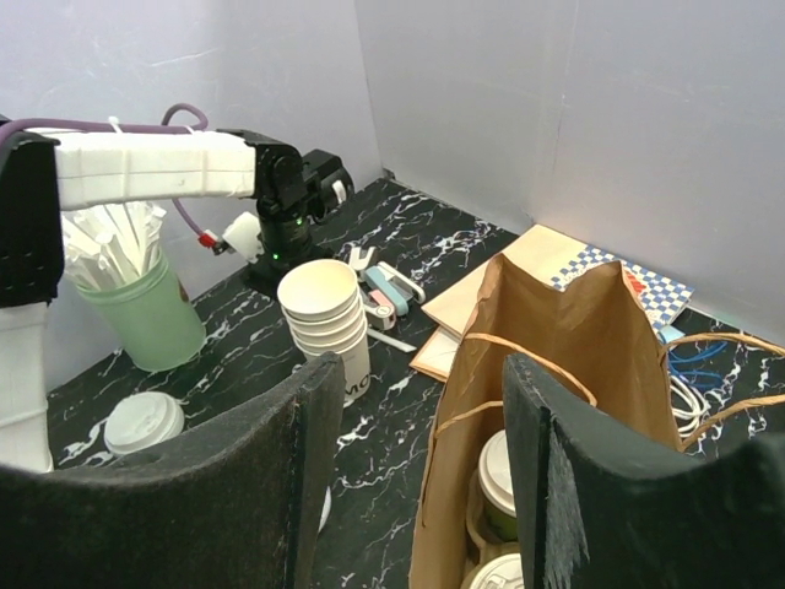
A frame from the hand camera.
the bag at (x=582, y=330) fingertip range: 11.4 inches
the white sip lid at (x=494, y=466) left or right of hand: right
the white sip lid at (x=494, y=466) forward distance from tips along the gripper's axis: 4.2 inches
